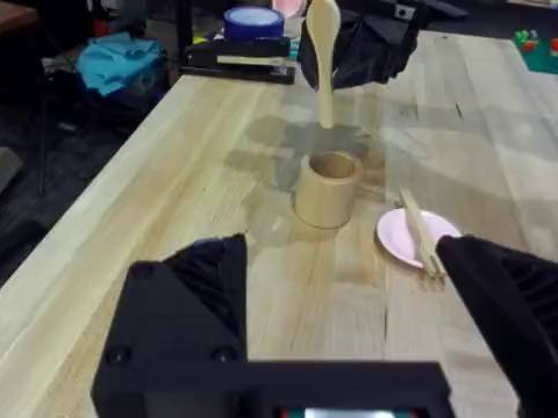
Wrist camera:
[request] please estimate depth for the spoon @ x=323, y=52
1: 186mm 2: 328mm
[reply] 2
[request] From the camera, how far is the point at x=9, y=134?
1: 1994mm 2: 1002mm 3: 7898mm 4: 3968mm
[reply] 1
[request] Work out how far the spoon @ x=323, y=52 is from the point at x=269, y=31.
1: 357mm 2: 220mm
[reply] 1
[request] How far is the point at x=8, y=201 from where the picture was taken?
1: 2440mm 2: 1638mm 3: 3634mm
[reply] 2
